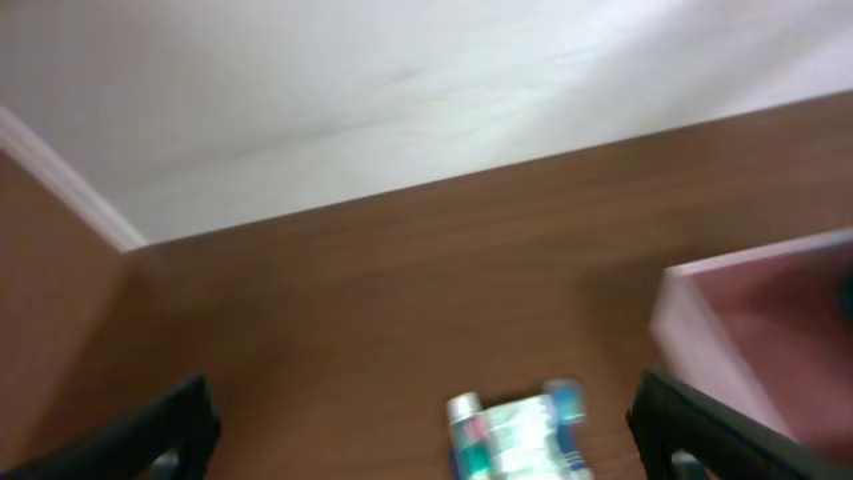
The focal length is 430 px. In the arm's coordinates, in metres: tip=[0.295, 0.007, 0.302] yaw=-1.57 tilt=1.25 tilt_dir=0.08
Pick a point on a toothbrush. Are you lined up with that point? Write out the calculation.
Toothbrush: at (561, 388)
Going straight down, the gripper lands: below the picture
Offset right in the picture ~ 0.050 m
Offset up in the picture ~ 0.141 m
Picture right, in the arm's axes = (cos(yaw), sin(yaw)) = (cos(-1.57), sin(-1.57)) = (0.001, -1.000)
Picture up, in the arm's axes = (-sin(yaw), cos(yaw)) = (1.000, 0.001)
Move = offset right * picture right + offset up * picture up = 0.050 * (0.001, -1.000) + 0.141 * (1.000, 0.001) = (0.141, -0.050) m
New position = tip + move = (0.295, 0.007) + (0.141, -0.050) = (0.436, -0.043) m
Distance to move = sqrt(0.141**2 + (-0.050)**2) = 0.150 m
Lined up (within 0.02 m)? 0.150 >= 0.02, so no
